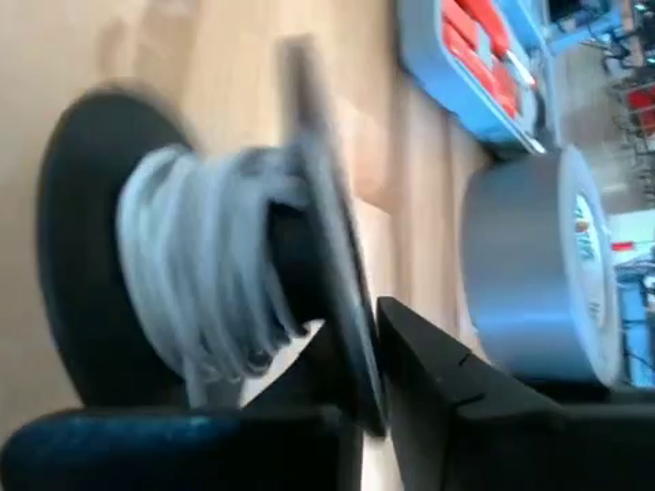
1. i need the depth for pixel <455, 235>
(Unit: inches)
9.2 in
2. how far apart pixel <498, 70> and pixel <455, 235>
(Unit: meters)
0.117 m
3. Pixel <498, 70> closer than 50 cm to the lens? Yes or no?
Yes
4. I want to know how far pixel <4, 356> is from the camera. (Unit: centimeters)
7.7 cm
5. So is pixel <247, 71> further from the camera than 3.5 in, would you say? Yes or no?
Yes
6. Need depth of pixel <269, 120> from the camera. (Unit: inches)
5.5 in
